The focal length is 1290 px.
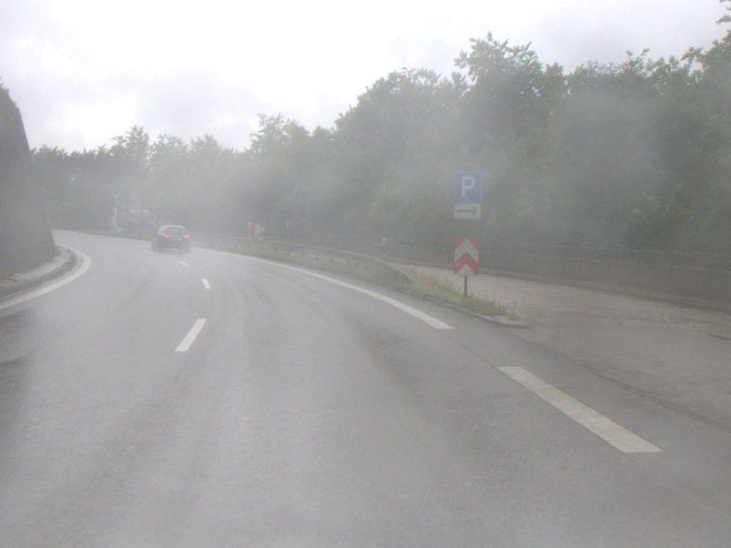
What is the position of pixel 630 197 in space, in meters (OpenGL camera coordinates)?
(11.44, 3.17, -55.81)

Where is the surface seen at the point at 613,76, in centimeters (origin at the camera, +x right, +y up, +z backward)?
(1078, 821, -5584)

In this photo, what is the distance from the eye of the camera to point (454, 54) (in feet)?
86.8

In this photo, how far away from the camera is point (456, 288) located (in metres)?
26.8

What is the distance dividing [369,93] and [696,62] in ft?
134

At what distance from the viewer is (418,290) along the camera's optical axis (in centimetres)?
2692

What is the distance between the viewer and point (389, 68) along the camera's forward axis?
2647 centimetres

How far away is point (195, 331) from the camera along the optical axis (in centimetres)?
1965

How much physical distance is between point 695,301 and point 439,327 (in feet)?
29.8

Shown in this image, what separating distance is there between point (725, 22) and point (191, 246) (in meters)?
31.0

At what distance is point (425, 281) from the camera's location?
26.8 meters

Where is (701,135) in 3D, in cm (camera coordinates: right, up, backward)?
(1331, 525, -5103)

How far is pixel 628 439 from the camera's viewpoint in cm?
971

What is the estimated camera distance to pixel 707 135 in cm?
5216

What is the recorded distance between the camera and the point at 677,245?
46297 millimetres
